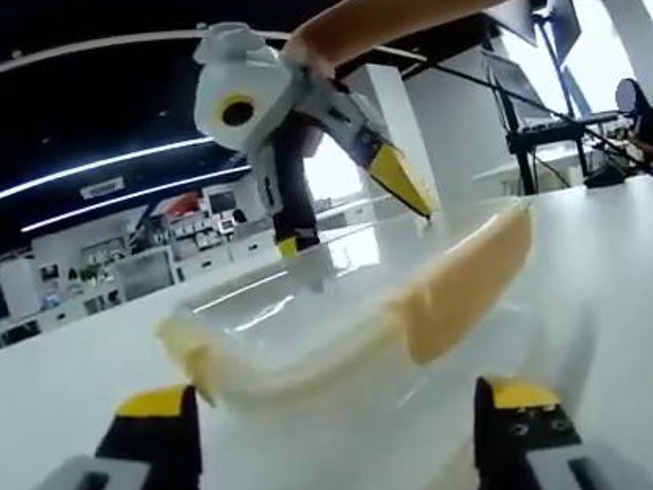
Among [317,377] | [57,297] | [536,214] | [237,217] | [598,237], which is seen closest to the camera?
[317,377]

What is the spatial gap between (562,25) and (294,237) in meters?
1.700

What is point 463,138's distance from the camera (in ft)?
14.927

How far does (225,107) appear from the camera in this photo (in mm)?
222

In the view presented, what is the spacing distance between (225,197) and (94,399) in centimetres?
546.0

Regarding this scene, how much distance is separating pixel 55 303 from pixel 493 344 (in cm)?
268.6

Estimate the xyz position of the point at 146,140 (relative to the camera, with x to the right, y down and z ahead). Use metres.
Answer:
(-2.665, -1.518, 4.214)

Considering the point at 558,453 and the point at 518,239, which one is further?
the point at 518,239

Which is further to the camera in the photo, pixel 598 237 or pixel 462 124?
pixel 462 124

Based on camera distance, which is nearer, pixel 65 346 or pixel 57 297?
pixel 65 346

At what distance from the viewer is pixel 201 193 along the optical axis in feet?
18.264

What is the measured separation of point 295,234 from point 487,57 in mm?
815

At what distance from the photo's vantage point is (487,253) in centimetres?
12.9

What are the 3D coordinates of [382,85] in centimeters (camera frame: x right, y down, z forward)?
(81.7, -233.1, 442.1)

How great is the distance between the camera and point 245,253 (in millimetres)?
2604

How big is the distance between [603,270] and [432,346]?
21.6cm

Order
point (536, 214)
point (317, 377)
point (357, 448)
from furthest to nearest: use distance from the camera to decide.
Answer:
point (536, 214) > point (357, 448) > point (317, 377)

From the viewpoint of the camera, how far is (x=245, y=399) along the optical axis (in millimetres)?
85

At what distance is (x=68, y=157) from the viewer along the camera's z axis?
3454mm

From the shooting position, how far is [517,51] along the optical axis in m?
3.609

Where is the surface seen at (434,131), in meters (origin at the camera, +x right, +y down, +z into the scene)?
(1.722, -1.811, 4.892)

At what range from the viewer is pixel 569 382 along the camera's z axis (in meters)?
0.119

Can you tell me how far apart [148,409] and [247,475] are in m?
0.081
